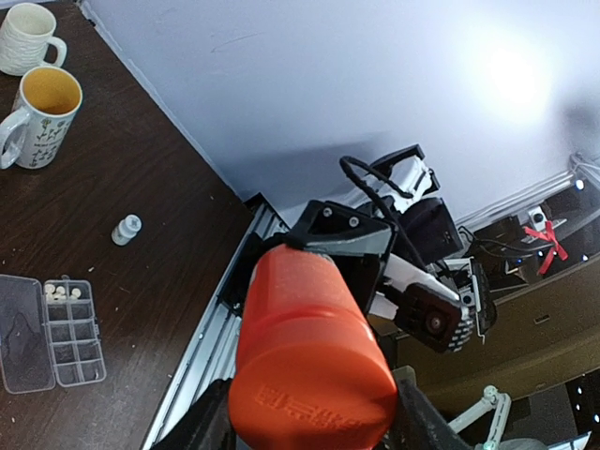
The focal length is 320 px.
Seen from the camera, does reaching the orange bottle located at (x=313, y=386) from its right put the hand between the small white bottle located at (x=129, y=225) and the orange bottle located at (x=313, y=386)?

no

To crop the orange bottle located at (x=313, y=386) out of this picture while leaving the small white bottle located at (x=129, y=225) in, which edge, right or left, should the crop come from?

right

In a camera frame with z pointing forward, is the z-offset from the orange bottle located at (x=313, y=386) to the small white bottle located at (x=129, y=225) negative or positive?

positive

